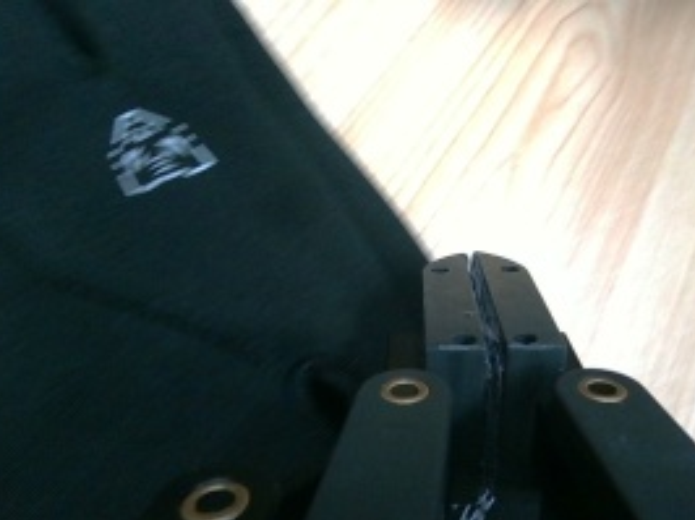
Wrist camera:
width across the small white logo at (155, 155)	0.5 inches
